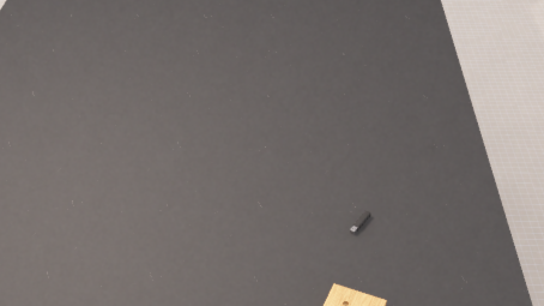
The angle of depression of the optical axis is 40 degrees.
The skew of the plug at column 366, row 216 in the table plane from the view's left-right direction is 55 degrees.
